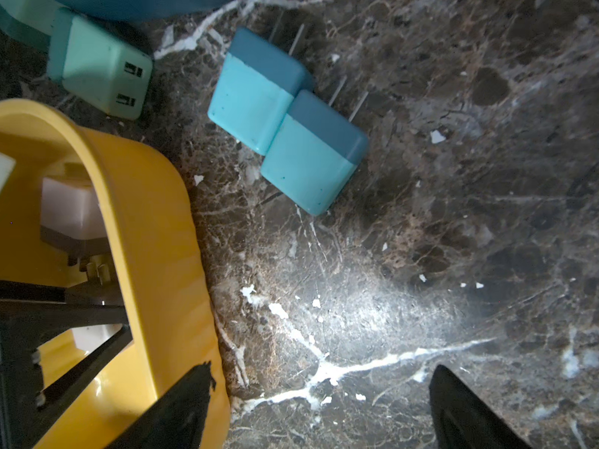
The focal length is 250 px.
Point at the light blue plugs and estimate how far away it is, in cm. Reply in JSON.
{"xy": [251, 102], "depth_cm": 12.7}
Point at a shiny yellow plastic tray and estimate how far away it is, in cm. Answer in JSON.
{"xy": [144, 217], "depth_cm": 11.9}
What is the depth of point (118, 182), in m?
0.108
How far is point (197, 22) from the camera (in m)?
0.155
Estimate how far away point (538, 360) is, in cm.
13.8
